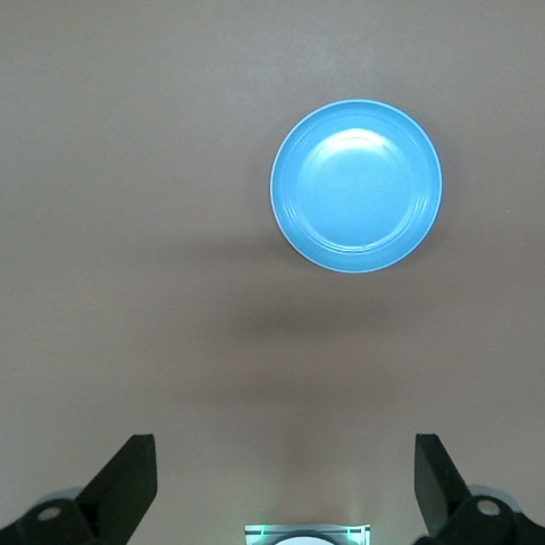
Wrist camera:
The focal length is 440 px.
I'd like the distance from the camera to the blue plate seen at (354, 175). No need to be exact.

about 52 centimetres

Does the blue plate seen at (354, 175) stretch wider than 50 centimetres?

no

